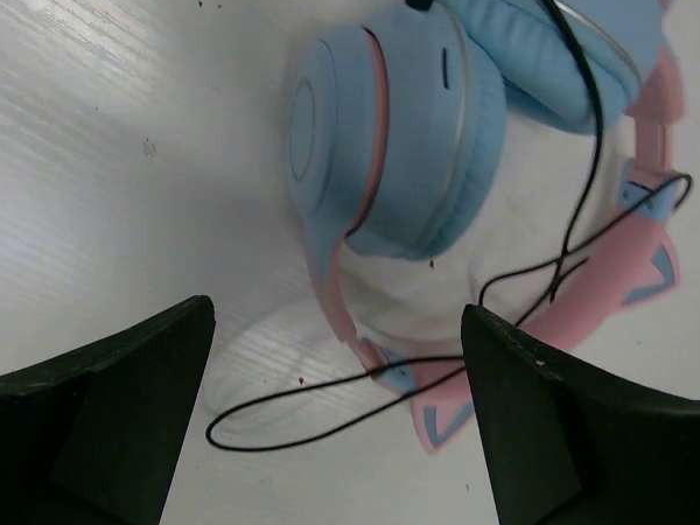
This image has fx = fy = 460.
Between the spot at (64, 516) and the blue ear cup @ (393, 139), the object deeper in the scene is the blue ear cup @ (393, 139).
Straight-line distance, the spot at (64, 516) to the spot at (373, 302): 168 millimeters.
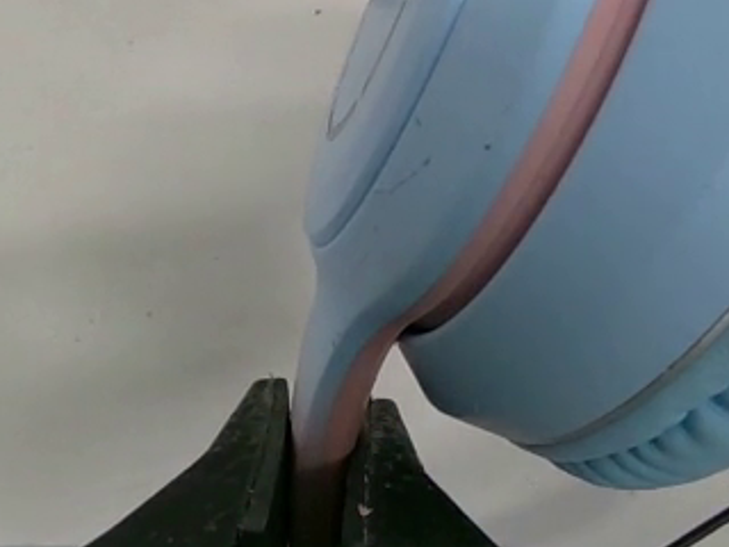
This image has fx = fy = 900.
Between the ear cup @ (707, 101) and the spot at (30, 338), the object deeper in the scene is the spot at (30, 338).
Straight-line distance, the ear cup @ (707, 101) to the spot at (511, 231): 22 millimeters.
